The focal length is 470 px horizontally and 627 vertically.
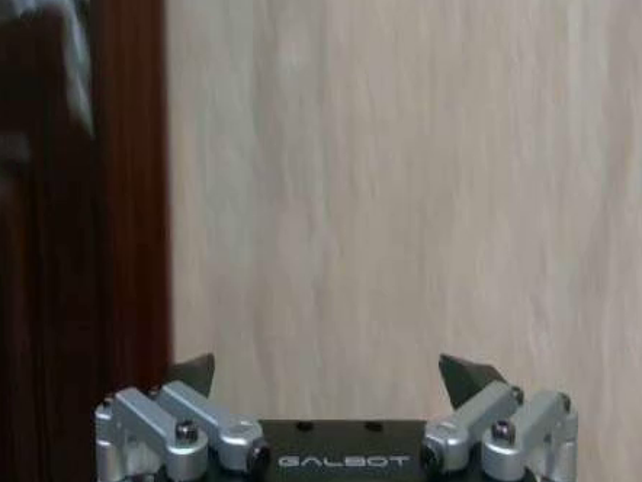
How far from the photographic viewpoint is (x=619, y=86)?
41.8 cm

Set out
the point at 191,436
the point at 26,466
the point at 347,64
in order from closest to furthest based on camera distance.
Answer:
the point at 191,436 < the point at 347,64 < the point at 26,466

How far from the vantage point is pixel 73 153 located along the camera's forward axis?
473 mm

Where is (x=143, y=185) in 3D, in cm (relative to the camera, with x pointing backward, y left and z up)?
(-41.0, 15.7, 3.7)

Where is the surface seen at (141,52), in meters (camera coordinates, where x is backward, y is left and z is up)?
(-0.393, 0.153, 0.120)

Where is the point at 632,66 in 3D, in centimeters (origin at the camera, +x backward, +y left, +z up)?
(-41.6, -27.0, 11.4)

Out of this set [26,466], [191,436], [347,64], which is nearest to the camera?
[191,436]

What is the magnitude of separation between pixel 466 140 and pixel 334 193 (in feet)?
0.401

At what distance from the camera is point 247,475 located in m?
0.129

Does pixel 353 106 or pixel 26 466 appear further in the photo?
pixel 26 466

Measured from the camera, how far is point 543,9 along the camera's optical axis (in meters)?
0.408

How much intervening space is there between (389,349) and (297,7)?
24.6 cm

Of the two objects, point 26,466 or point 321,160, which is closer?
point 321,160

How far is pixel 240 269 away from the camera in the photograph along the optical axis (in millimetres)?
436

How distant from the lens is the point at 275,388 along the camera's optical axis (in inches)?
17.82

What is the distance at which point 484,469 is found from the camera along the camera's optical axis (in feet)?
0.430

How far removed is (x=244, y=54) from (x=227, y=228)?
118mm

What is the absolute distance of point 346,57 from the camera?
41.1 centimetres

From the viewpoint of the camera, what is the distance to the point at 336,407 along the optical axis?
457 millimetres

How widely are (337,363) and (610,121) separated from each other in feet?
0.959

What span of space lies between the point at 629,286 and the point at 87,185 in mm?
528

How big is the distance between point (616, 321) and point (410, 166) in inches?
8.70

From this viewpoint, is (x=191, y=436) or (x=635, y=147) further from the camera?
(x=635, y=147)
